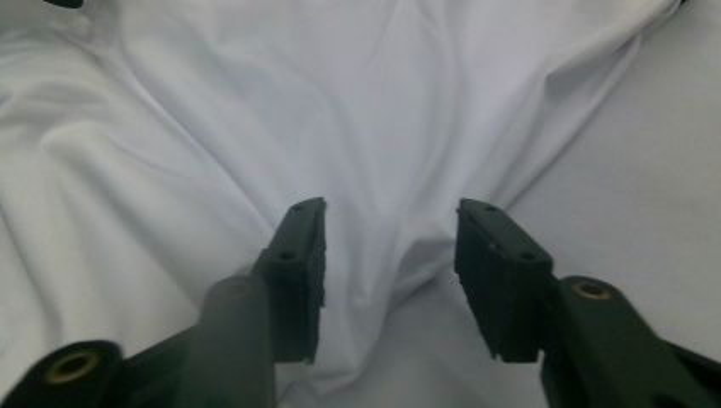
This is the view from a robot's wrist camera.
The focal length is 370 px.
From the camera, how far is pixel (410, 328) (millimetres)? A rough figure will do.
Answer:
113 mm
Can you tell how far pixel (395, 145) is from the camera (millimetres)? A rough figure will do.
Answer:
146 mm
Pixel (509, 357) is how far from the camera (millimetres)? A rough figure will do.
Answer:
74 mm
